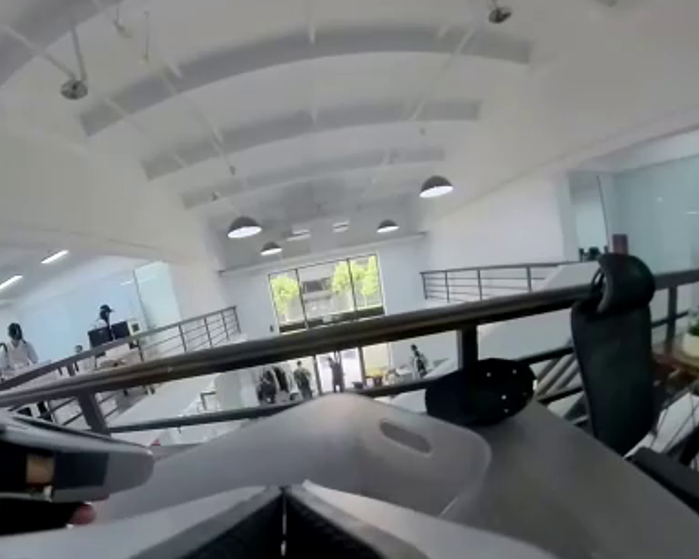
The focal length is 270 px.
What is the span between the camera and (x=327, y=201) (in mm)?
6629

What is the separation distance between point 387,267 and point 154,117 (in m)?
5.866

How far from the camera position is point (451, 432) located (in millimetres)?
279

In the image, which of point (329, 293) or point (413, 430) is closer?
point (413, 430)

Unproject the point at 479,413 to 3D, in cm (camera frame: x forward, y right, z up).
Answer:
(66.6, 36.0, -33.6)

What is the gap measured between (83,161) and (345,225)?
220.47 inches

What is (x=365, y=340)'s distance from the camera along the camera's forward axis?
32.83 inches

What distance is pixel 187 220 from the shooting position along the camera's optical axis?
5.155 meters

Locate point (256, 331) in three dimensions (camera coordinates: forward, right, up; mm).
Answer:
(7026, -2492, -1360)

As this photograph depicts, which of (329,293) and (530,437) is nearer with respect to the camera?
(530,437)

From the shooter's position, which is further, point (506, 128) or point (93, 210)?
point (506, 128)

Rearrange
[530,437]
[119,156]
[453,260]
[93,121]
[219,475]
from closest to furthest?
[219,475], [530,437], [93,121], [119,156], [453,260]

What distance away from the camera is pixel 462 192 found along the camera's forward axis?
5.844 meters

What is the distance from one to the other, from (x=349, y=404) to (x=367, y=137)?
5365 millimetres

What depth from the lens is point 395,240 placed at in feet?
24.182

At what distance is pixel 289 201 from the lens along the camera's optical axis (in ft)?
20.836

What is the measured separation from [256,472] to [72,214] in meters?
3.526

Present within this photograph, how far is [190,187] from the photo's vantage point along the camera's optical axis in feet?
15.402

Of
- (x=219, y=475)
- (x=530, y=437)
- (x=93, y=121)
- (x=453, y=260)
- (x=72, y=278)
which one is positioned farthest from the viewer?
(x=453, y=260)

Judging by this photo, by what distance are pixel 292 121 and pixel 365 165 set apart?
6.129ft

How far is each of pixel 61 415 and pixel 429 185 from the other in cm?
591.0

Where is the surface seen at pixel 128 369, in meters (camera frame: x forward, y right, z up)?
(0.690, -0.728, -0.272)

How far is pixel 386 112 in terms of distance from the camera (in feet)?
14.523
